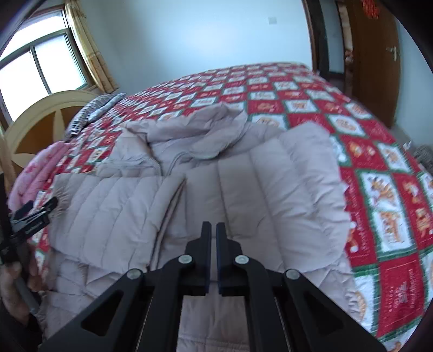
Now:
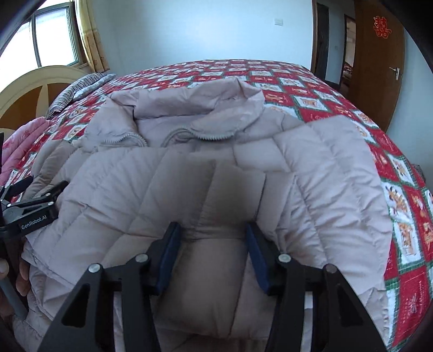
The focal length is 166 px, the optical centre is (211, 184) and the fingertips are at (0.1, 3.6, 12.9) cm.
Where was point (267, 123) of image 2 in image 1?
[250, 137]
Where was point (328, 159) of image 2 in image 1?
[286, 166]
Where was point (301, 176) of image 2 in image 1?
[262, 182]
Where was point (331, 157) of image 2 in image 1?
[289, 164]
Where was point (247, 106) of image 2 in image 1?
[231, 127]
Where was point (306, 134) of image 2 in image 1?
[272, 147]
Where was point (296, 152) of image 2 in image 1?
[261, 163]
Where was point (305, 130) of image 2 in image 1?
[272, 143]
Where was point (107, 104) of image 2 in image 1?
[123, 133]
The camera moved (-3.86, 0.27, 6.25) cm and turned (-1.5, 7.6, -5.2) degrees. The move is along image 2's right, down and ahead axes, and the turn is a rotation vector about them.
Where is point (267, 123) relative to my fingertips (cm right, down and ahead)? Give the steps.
Same point in image 1: (250, 137)
Lens distortion: too large to triangulate
Estimated depth ≈ 20.3 cm
Right of the camera ≈ 7.5 cm
Down from the camera ≈ -8.3 cm
Offset = (right, down, depth) - fingertips = (7.5, -8.3, 20.3) - (0.1, 3.6, 12.9) = (7.4, -11.9, 7.4) cm
Is that point where the fingertips would close? no
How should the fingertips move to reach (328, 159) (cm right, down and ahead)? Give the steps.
Same point in image 1: (286, 166)
Lens distortion: too large to triangulate
Estimated depth ≈ 11.6 cm
Right of the camera ≈ 10.1 cm
Down from the camera ≈ -2.2 cm
Offset = (right, down, depth) - fingertips = (10.1, -2.2, 11.6) - (0.1, 3.6, 12.9) = (10.0, -5.8, -1.3) cm
Is that point where the fingertips would close? no
